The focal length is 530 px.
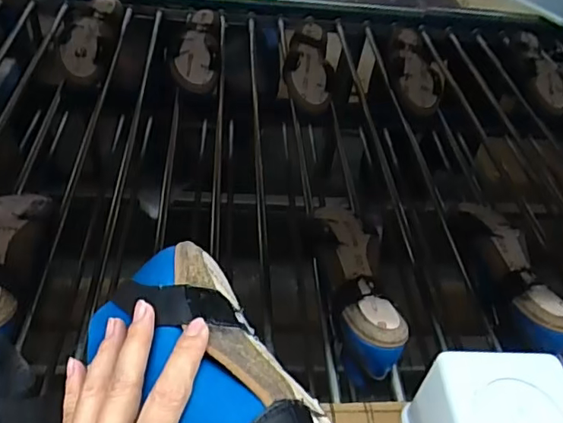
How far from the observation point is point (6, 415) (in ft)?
1.14

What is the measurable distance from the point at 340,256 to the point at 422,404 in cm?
20.1

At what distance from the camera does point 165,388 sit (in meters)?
0.25

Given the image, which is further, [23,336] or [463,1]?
[463,1]

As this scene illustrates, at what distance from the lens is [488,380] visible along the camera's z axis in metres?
0.39

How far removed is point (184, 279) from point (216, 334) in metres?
0.04

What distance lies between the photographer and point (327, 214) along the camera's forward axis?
66.1cm

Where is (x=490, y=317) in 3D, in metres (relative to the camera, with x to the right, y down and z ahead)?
(0.240, 0.122, 0.614)

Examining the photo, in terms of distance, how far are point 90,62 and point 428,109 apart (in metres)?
0.59

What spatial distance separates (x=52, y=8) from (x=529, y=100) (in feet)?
3.33

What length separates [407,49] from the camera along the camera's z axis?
101.9cm

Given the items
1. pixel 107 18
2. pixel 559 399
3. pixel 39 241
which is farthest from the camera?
pixel 107 18

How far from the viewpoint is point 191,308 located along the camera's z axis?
30.0 centimetres

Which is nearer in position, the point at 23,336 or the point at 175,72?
the point at 23,336

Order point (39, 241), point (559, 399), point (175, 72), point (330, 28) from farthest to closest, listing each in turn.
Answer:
point (330, 28) > point (175, 72) > point (39, 241) > point (559, 399)

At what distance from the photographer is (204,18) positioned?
1.02m

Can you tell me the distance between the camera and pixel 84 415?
0.28 m

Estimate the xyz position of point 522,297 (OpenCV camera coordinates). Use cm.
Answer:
(26.0, 9.3, 57.6)

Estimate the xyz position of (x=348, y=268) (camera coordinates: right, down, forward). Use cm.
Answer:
(7.3, 6.2, 58.1)

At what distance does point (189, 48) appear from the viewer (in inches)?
36.48

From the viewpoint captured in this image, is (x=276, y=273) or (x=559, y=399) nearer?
(x=559, y=399)

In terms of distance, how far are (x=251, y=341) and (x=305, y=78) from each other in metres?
0.69

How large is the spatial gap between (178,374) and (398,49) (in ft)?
2.94
